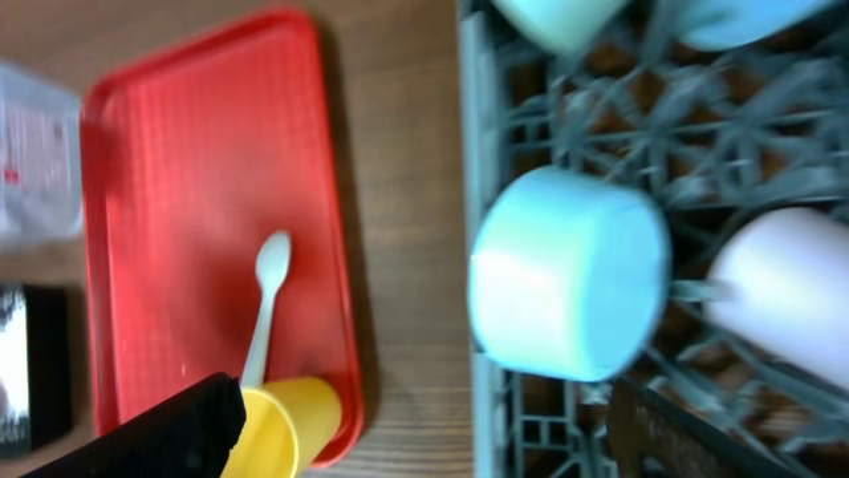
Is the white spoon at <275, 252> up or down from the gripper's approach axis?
Down.
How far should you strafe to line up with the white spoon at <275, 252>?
130 millimeters to the left.
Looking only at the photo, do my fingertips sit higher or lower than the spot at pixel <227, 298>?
Lower.
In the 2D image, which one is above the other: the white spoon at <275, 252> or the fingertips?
The white spoon at <275, 252>.
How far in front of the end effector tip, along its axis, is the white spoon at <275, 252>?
269 millimeters.
